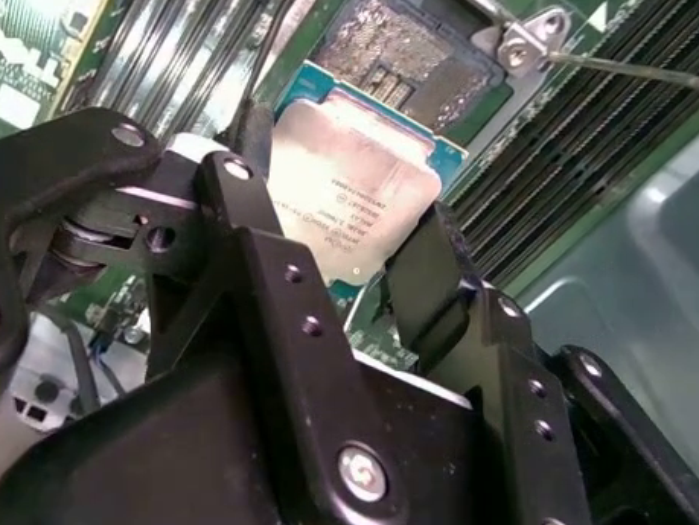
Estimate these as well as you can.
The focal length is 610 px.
camera to the socket at 405,47 longer than camera to the cpu at 346,198? Yes or no?
yes
Of pixel 113,119 and pixel 357,210, which sits deeper in the scene? Answer in a sentence.
Pixel 357,210 is farther.
Checking: how far is pixel 679,31 from my camera right now (cm)? Answer in a sentence.
It's about 17.8 cm away.
Checking: how far is the cpu at 346,198 from pixel 660,136 (cm)? Answer in a sentence.
That's roughly 11.1 cm.
For the log: distance between the socket at 405,47 and pixel 113,119 (cm)? Tell me briefly.
About 10.1 cm apart.
How far is pixel 660,136 from me, looking through this camera (cm)? Answer in a sentence.
Pixel 660,136 sits about 19.6 cm away.
Tell me how far it is between pixel 628,365 and pixel 679,31. Answer in cm. Tell me briefly.
Around 9.9 cm.
Now find how far pixel 122,288 is from pixel 105,210. Answer in cm. Answer in a sentence.
It comes to 14.1 cm.
